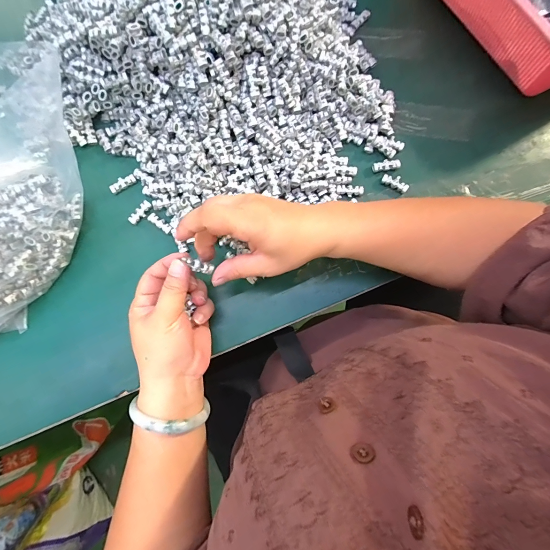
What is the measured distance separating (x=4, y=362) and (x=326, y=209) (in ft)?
1.193

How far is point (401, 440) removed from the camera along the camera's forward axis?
0.616 ft

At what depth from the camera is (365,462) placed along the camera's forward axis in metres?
0.191

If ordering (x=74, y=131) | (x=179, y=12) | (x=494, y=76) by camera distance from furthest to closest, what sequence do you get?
(x=494, y=76), (x=74, y=131), (x=179, y=12)

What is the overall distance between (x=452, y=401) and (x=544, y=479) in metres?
0.047

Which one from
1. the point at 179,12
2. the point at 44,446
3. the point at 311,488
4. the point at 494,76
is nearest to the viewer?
the point at 311,488

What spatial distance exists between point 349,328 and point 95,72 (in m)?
0.420

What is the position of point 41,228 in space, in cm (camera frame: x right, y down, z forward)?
(-24.0, -4.8, 30.5)

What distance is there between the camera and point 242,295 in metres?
0.343

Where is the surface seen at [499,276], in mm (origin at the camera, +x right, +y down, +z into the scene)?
(177, 0, 254)

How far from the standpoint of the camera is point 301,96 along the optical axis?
350 millimetres

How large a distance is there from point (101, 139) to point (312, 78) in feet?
0.840

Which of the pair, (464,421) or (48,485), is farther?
(48,485)

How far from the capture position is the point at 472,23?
1.222 ft

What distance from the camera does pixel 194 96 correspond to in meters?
0.326

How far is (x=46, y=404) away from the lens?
0.309 metres

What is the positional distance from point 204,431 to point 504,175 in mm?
426

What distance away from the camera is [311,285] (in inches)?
13.19

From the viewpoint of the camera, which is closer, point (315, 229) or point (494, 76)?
point (315, 229)

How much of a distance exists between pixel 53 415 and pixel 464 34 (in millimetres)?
649

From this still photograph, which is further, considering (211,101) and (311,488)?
(211,101)

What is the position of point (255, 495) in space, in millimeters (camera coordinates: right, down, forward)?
(-13, 137, 198)

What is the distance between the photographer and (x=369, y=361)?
9.75 inches
